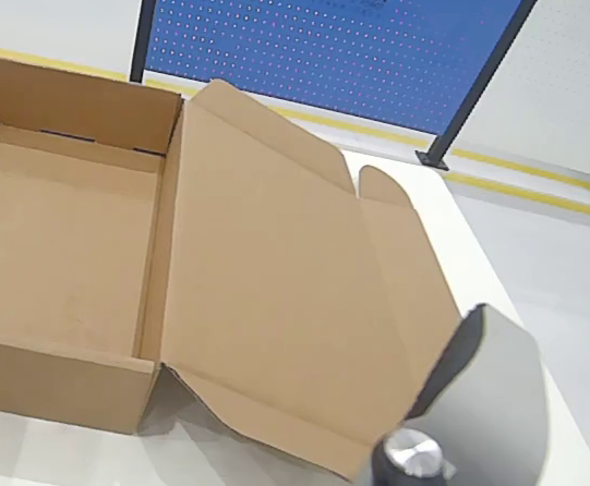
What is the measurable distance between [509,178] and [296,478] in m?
2.81

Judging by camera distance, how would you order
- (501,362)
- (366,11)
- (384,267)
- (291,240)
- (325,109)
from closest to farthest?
(501,362)
(291,240)
(384,267)
(366,11)
(325,109)

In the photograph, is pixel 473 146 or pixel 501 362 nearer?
pixel 501 362

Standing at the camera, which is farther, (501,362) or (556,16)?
(556,16)

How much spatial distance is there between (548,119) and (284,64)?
1.23 metres

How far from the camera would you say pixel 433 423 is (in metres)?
0.09

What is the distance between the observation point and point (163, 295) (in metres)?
0.30

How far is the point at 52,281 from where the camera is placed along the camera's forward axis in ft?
1.15

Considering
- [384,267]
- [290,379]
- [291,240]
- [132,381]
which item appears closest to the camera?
[132,381]

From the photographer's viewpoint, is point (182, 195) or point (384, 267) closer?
point (182, 195)

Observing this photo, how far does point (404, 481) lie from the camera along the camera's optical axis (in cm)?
7.9

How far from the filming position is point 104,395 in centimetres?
25.9

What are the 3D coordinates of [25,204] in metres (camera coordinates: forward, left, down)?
(0.401, 0.217, -0.036)

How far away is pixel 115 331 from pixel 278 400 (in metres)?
0.12

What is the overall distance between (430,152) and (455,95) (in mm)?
270

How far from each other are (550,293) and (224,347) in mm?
2137

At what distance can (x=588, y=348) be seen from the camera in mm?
2016

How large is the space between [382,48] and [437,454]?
8.560ft

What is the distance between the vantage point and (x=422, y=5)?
2.43 m

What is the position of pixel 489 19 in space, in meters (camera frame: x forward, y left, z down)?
(2.492, -0.757, -0.893)

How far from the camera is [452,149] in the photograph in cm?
287.5

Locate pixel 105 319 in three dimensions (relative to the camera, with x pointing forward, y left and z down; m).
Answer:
(0.342, 0.126, 0.051)

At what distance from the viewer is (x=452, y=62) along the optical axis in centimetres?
259.7
